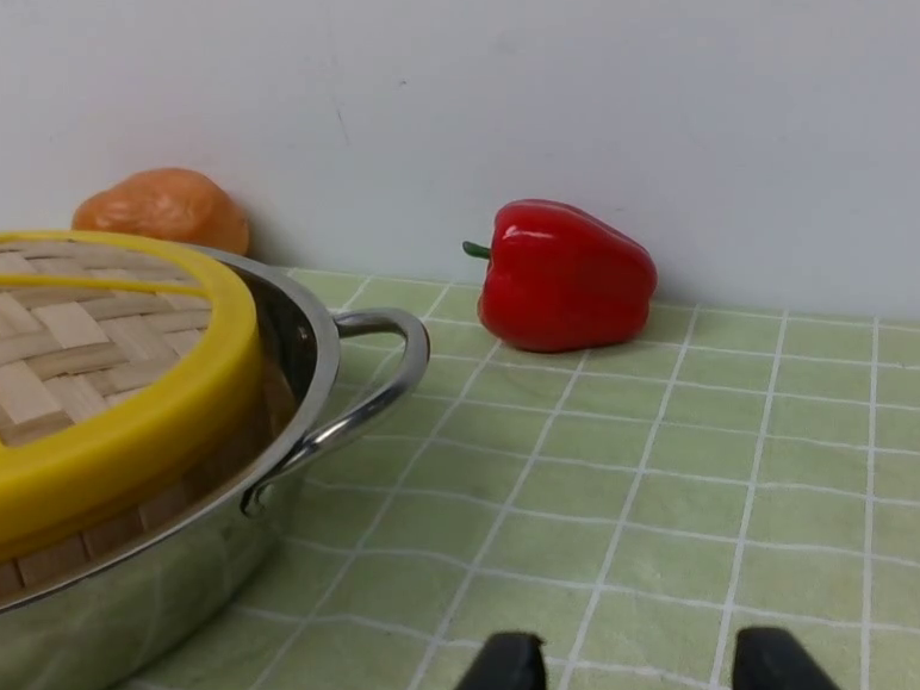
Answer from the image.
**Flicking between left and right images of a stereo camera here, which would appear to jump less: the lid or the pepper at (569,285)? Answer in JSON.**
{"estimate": "the pepper"}

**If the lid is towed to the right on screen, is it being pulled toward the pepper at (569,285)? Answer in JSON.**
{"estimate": "yes"}

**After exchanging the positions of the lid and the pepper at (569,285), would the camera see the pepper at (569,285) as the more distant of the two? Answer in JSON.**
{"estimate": "no"}

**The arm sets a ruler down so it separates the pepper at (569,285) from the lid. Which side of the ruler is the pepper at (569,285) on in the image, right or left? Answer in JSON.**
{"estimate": "right"}

